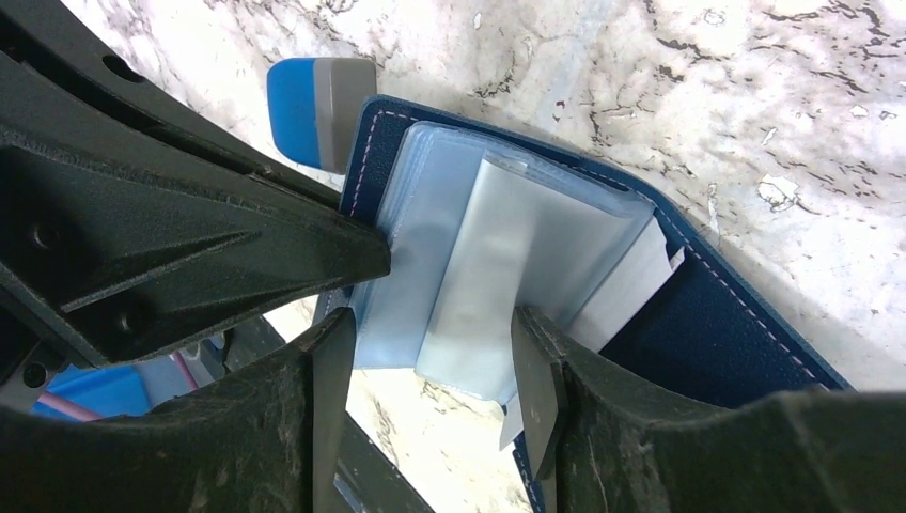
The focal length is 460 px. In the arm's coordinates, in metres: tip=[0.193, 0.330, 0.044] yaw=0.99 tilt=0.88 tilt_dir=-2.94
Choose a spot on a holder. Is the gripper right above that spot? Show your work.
Holder: pixel (372, 160)
Spot straight below the gripper: (435, 316)
Offset right in the picture ≈ -0.002 m
Offset up in the picture ≈ 0.051 m
Picture right, in the arm's axes = (cos(yaw), sin(yaw)) = (cos(0.99), sin(0.99)) = (0.549, 0.836)
Picture up, in the arm's axes = (-sin(yaw), cos(yaw)) = (-0.836, 0.549)
Move = offset right · picture right + offset up · picture up = -0.002 · (0.549, 0.836) + 0.051 · (-0.836, 0.549) = (-0.044, 0.026) m
Target = tip + move = (0.193, 0.330) + (-0.044, 0.026) = (0.149, 0.356) m
Length of the move = √((-0.044)² + 0.026²) = 0.051 m
Lined up (within 0.02 m)? 0.051 ≥ 0.02, so no
